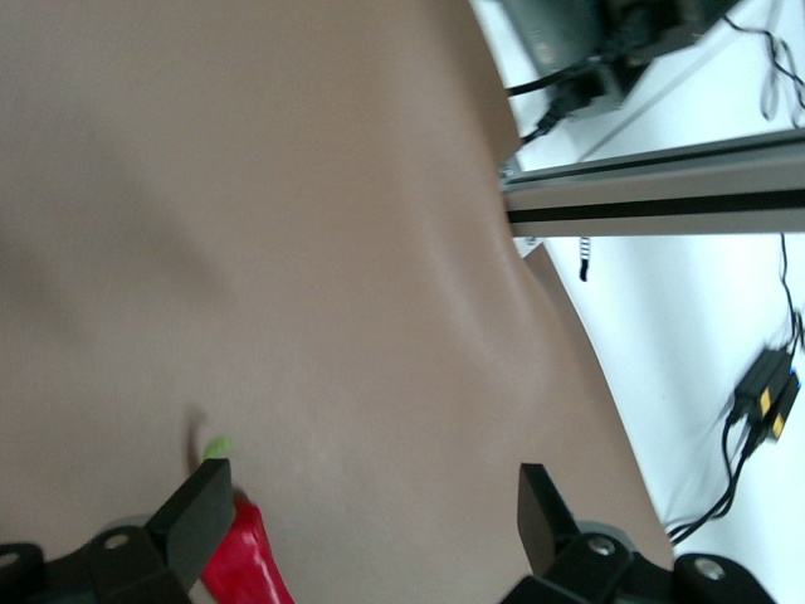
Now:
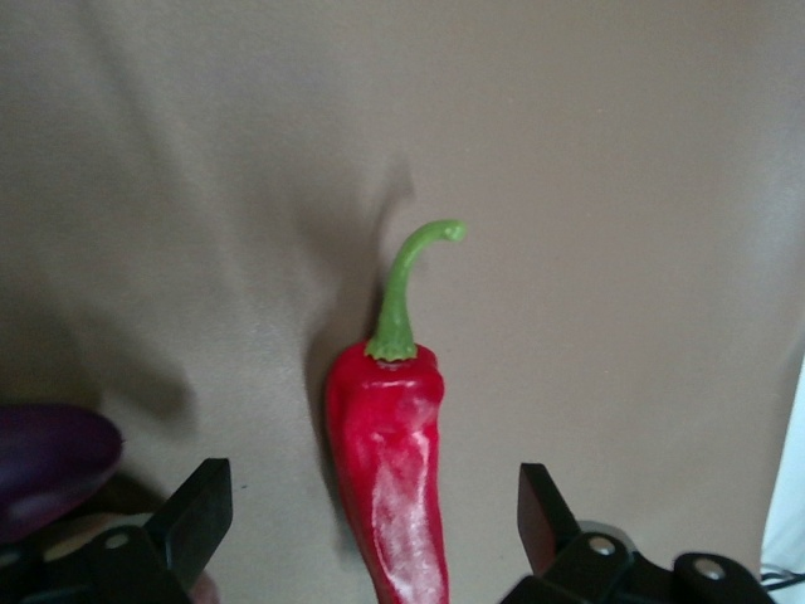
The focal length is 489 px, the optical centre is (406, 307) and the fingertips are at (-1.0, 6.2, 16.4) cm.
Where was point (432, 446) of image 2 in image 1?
[267, 562]
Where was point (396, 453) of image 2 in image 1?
[243, 579]
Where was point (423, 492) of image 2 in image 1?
[275, 594]
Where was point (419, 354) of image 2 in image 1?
[239, 511]
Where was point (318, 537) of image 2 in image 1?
out of view
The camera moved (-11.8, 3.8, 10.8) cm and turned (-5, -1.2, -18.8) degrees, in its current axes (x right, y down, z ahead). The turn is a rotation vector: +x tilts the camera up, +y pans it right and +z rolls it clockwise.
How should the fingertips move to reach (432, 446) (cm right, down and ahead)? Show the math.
Match in image 1: (267, 562)
Lens distortion: small
With the camera's turn undone = (267, 562) rotated by (5, 1.2, 18.8) degrees = (218, 456)
Disparity in x = 218 - 432 = -214 px
Pixels from centre = 218 - 406 = -188 px
Depth = (focal length * move right - pixels from centre * move ahead) / disparity = (489 * (-11.8) - (-188) * 10.8) / (-214) = (-5770.2 - (-2030.4)) / (-214) = -3739.8 / (-214) = 17.5 cm
Right of the camera = (x - centre x) * depth / focal length = (432 - 406) * 17.5 / 489 = 0.9 cm
Down from the camera = (y - centre y) * depth / focal length = (446 - 307) * 17.5 / 489 = 5.0 cm
Offset = (right, down, depth) - fingertips = (0.9, 5.0, 17.5) - (-1.0, 6.2, 16.4) = (1.9, -1.2, 1.1) cm
Is that point where the fingertips would close? maybe
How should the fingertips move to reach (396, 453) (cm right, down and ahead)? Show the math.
Match in image 1: (243, 579)
Lens distortion: small
With the camera's turn undone = (243, 579) rotated by (5, 1.2, 18.8) degrees = (192, 463)
Disparity in x = 192 - 396 = -204 px
Pixels from centre = 192 - 406 = -214 px
Depth = (focal length * move right - pixels from centre * move ahead) / disparity = (489 * (-11.8) - (-214) * 10.8) / (-204) = (-5770.2 - (-2311.2)) / (-204) = -3459 / (-204) = 17.0 cm
Right of the camera = (x - centre x) * depth / focal length = (396 - 406) * 17.0 / 489 = -0.3 cm
Down from the camera = (y - centre y) * depth / focal length = (453 - 307) * 17.0 / 489 = 5.1 cm
Offset = (right, down, depth) - fingertips = (-0.3, 5.1, 17.0) - (-1.0, 6.2, 16.4) = (0.7, -1.1, 0.6) cm
Is that point where the fingertips would close? maybe
